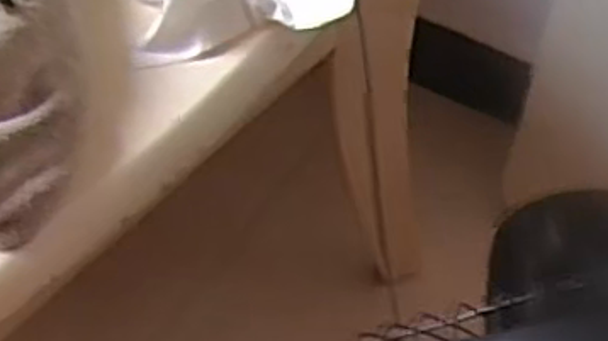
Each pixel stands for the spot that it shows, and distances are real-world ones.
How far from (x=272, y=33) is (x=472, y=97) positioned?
566mm

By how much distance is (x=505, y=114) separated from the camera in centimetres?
105.3

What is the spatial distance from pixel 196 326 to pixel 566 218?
0.531 meters

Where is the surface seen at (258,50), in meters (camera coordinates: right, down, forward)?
(-0.024, -0.066, 0.549)

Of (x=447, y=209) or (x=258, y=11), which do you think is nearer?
(x=258, y=11)

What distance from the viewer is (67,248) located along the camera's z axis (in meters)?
0.479

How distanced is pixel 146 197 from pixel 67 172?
0.151ft

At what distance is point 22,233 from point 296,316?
592 millimetres

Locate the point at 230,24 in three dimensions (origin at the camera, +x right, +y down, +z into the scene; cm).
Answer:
(-4.0, -8.0, 55.2)

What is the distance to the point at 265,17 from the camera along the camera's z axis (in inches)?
21.98

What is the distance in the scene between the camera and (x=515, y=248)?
525 mm

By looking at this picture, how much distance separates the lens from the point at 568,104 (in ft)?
2.810

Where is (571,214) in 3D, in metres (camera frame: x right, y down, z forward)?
(0.139, 0.023, 0.508)

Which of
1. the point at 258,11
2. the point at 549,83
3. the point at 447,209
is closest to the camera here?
the point at 258,11

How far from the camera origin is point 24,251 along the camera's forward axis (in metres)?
0.464

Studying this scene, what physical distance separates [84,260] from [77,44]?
0.369 feet

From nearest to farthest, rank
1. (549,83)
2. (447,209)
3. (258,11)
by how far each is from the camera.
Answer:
(258,11) → (549,83) → (447,209)

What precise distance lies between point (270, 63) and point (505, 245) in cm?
16.3

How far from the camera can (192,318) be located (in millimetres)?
962

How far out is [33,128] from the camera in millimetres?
466

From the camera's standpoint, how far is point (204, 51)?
0.543 meters
